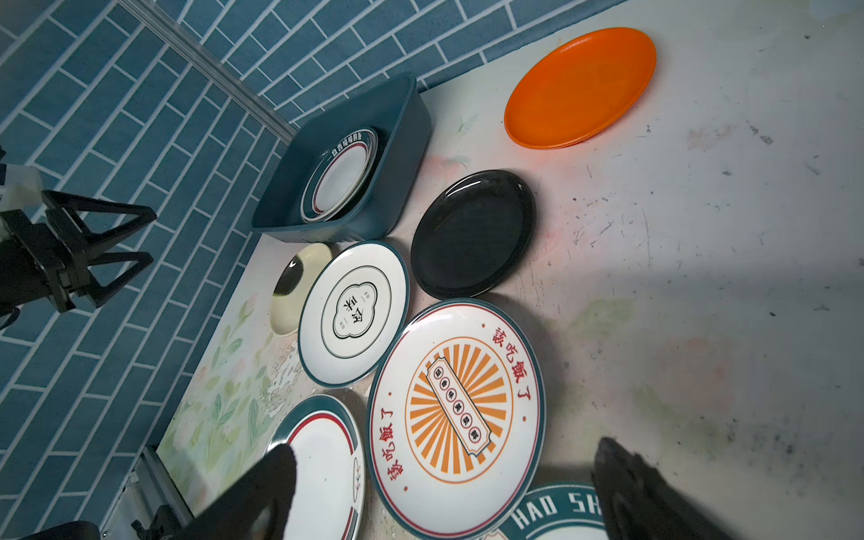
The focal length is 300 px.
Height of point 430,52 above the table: 3.7 centimeters
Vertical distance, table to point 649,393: 0.0 centimeters
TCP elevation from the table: 16.5 centimeters
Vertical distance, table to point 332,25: 14.7 centimeters
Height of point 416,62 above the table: 3.4 centimeters
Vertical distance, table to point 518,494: 2.5 centimeters
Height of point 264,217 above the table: 6.1 centimeters
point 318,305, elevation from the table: 1.8 centimeters
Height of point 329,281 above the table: 2.1 centimeters
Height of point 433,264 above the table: 1.6 centimeters
